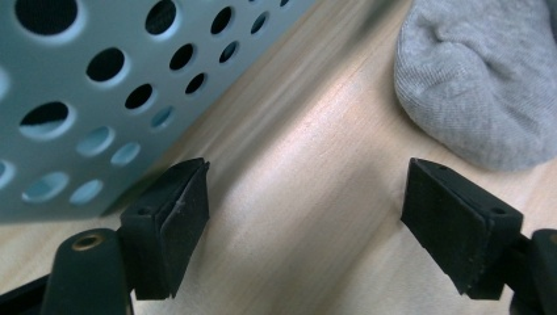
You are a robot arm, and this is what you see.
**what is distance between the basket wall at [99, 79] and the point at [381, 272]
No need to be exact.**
10 cm

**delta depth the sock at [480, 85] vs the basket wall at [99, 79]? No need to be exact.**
4 cm

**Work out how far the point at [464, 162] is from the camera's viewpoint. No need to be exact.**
11 cm

